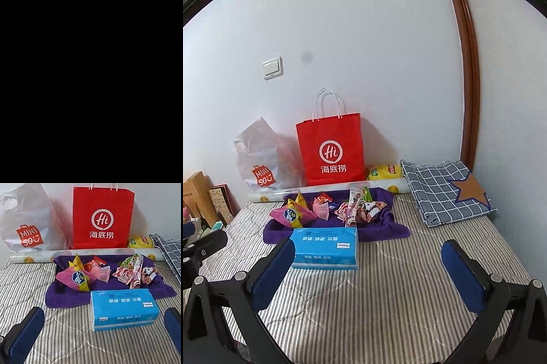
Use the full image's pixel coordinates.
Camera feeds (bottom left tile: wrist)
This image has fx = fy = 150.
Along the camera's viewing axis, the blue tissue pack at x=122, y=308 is 32 cm out.
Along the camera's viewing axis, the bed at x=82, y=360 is 27 cm out.
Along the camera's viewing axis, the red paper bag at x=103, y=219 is 54 cm out.
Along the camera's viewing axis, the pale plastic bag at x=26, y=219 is 46 cm out.
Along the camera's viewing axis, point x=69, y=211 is 61 cm out.
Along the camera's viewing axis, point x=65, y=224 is 65 cm out.
